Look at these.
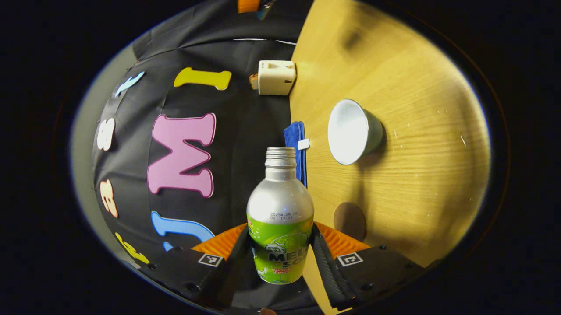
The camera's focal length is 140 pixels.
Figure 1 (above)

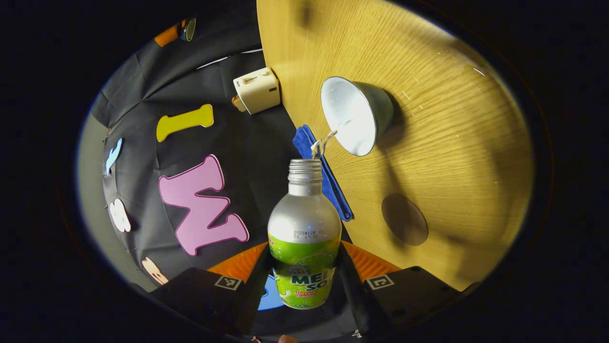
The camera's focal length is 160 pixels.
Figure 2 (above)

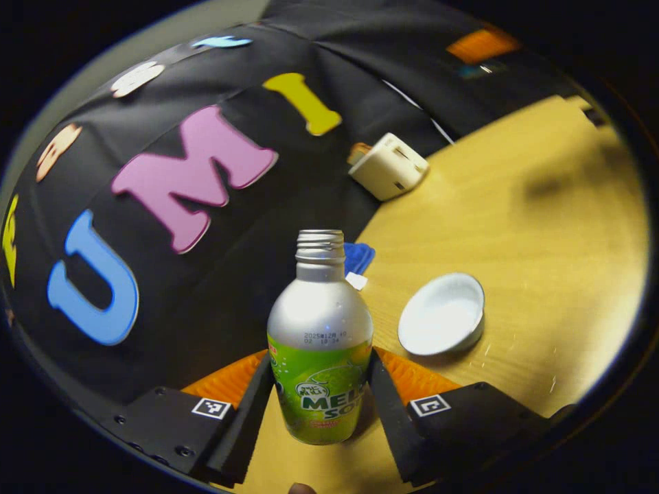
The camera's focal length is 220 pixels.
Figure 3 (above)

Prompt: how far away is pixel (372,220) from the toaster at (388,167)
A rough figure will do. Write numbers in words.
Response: Nineteen centimetres.

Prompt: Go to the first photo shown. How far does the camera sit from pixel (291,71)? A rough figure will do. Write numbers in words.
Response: Forty-six centimetres.

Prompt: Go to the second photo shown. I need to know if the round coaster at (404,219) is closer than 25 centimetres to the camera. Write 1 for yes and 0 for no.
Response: 1

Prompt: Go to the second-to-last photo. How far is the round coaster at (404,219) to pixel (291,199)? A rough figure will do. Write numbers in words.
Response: Seventeen centimetres.

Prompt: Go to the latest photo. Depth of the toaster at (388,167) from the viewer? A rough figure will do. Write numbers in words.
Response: Fifty-two centimetres.

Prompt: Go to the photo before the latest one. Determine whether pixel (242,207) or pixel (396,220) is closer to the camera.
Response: Pixel (396,220).

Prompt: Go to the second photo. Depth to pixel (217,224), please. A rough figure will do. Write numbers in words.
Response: Forty-three centimetres.

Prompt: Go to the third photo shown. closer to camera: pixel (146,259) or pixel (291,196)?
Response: Pixel (146,259).

